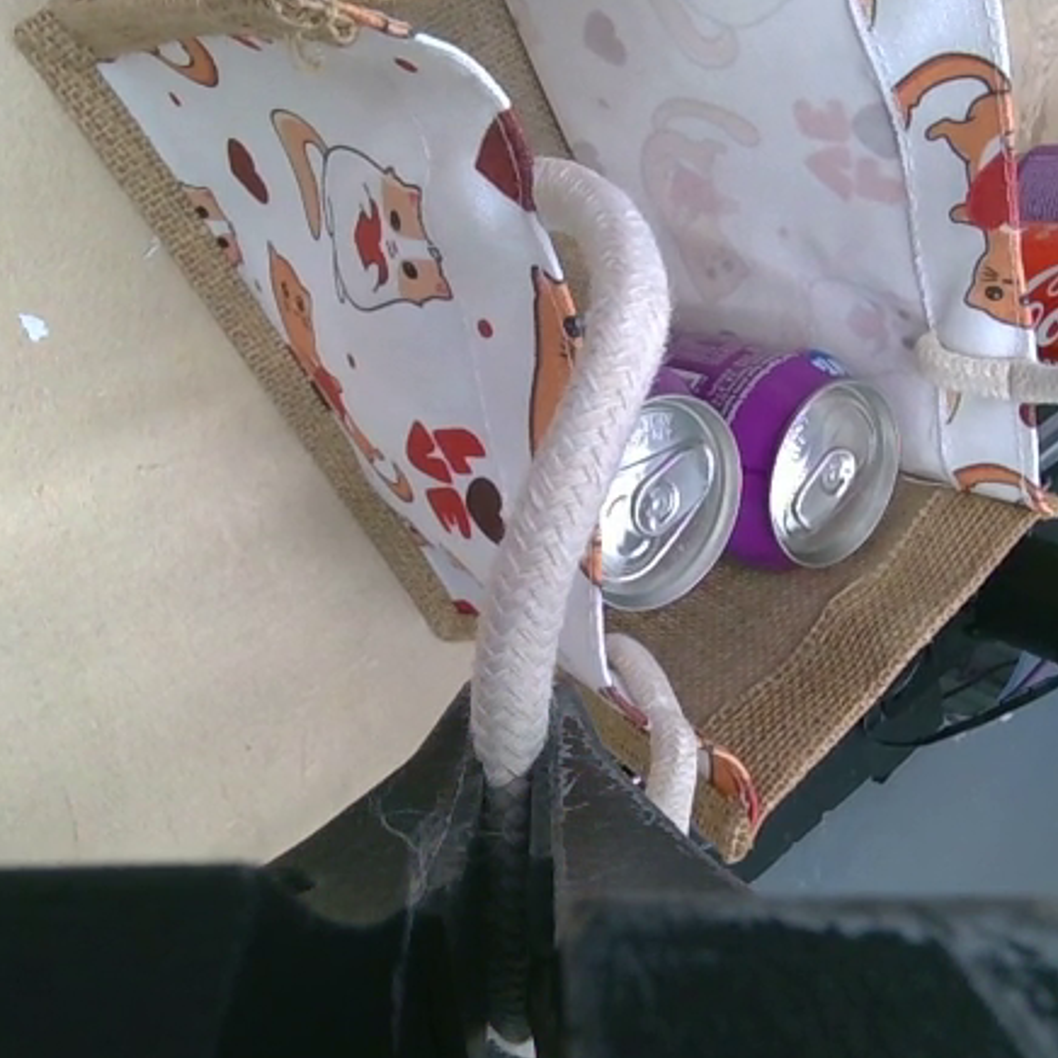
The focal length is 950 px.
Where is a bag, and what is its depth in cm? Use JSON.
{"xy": [328, 166], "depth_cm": 18.3}
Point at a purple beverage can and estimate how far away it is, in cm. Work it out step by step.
Pixel: (814, 428)
Edge pixels: (767, 351), (836, 560)
Span in pixels = √((836 − 767)² + (560 − 351)²) = 220 px
Actual span ≈ 6.3 cm
Distance = focal length × actual span ÷ span in pixels = 950 × 6.3 ÷ 220 = 27.2 cm
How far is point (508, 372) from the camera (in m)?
0.177
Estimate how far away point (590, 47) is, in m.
0.267
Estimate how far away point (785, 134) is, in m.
0.249
